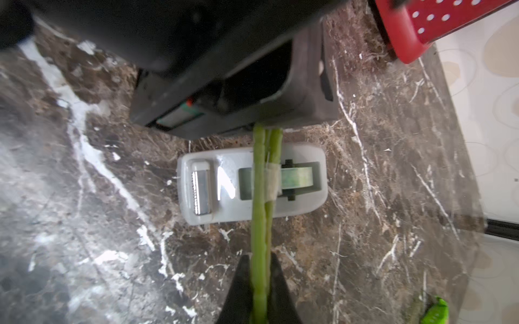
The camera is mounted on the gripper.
How deep is the green snack packet @ (438, 312) relative to the fingertips, in the gripper's pointing direction? 4.3 inches.
In this wrist-cam shot, is the green snack packet @ (438, 312) on the left or the right side of the fingers? Right.
tell me up or down in the wrist image to point at the green snack packet @ (438, 312) Down.
